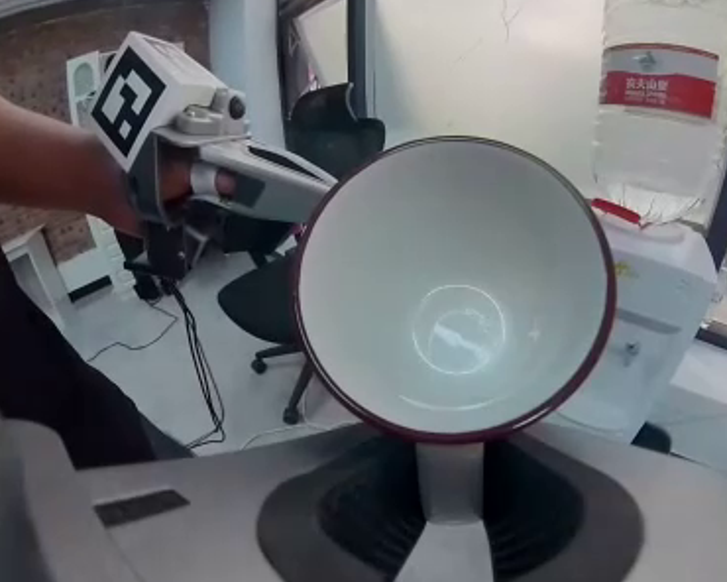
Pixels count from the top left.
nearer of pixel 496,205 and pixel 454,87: Pixel 496,205
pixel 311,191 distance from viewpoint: 20.2 centimeters
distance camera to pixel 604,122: 34.2 centimeters
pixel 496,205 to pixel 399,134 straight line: 159.9 centimeters
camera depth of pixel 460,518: 9.8 centimeters
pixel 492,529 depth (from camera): 8.6 centimeters
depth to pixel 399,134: 146.4 centimeters
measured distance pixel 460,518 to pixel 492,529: 1.4 centimeters
